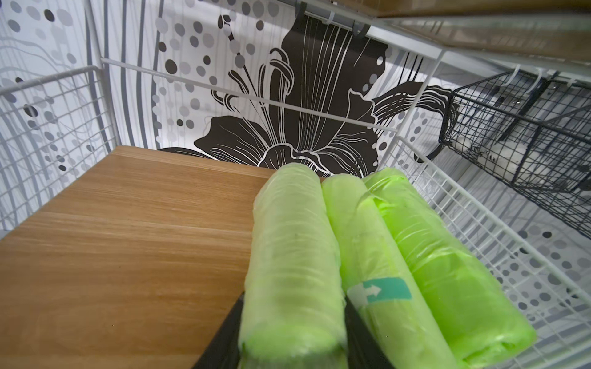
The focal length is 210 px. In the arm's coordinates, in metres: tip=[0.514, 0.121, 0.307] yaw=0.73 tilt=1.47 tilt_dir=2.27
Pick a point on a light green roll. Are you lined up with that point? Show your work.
Light green roll: at (291, 255)
Where the gripper would land if lowered straight down: (293, 302)
Error right in the picture ≈ -0.006 m
Error up in the picture ≈ 0.002 m
Picture right, in the arm's axes = (cos(yaw), sin(yaw)) = (cos(0.73), sin(0.73)) = (0.745, 0.667)
Picture up, in the arm's axes = (-sin(yaw), cos(yaw)) = (-0.667, 0.745)
Move = error right · picture right + error up · picture up = -0.006 · (0.745, 0.667) + 0.002 · (-0.667, 0.745) = (-0.006, -0.003) m
Goal = tip + move = (0.514, 0.121) + (-0.006, -0.003) = (0.508, 0.118) m
Distance to move = √((-0.006)² + (-0.003)²) = 0.007 m
Lined up (within 0.02 m)? 0.007 < 0.02, so yes
